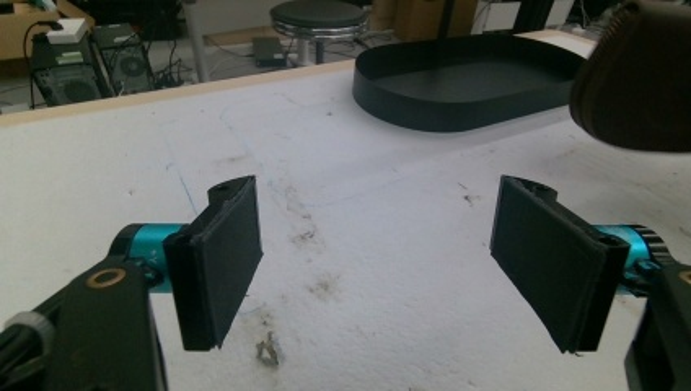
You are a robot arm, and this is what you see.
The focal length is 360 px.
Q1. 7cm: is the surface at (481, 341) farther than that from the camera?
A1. yes

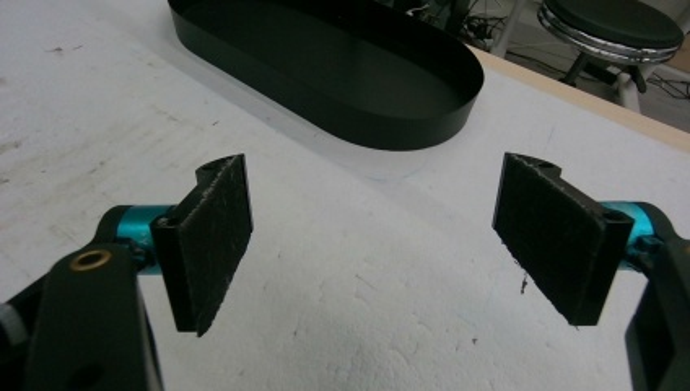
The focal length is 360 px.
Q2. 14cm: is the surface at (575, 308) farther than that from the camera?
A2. no

